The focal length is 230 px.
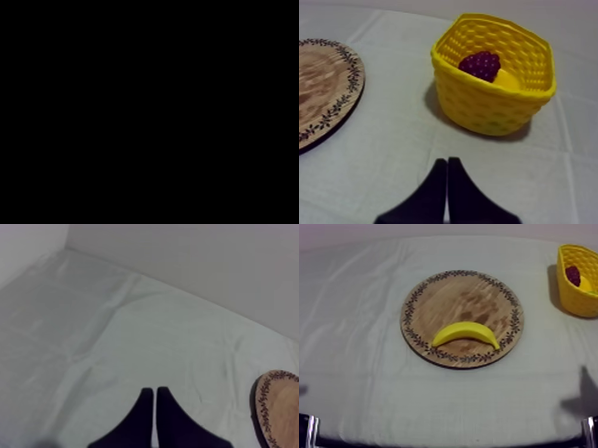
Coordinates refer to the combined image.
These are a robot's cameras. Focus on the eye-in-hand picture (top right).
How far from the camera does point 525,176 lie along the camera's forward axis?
30.1 cm

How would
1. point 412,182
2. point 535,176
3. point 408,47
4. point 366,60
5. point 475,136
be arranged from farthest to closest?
point 408,47 > point 366,60 > point 475,136 > point 535,176 > point 412,182

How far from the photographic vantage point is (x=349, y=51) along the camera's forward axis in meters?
0.408

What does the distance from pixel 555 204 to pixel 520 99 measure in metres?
0.154

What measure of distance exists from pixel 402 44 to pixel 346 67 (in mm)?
137

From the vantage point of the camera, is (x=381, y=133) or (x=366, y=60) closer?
(x=381, y=133)

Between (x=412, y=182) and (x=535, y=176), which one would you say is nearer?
(x=412, y=182)

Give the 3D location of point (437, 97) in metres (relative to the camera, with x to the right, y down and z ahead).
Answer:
(-0.017, -0.023, 0.377)

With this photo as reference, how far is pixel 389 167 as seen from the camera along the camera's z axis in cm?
27.6

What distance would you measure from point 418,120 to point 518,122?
144mm

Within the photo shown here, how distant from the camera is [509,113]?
0.965ft

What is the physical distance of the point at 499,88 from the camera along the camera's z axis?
26.5 cm

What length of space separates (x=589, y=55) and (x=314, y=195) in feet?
2.435

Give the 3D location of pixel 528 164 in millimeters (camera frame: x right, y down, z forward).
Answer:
(115, 76, 315)

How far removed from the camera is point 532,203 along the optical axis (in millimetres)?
272

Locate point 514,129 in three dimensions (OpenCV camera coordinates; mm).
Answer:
(96, 27, 330)

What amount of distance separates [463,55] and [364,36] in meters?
0.228

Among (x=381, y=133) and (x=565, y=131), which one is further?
(x=565, y=131)

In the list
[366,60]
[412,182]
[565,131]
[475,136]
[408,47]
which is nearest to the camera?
[412,182]

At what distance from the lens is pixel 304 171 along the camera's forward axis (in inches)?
9.66

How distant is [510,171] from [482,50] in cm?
25.2

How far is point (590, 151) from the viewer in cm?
35.3

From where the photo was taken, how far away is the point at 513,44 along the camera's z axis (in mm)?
428
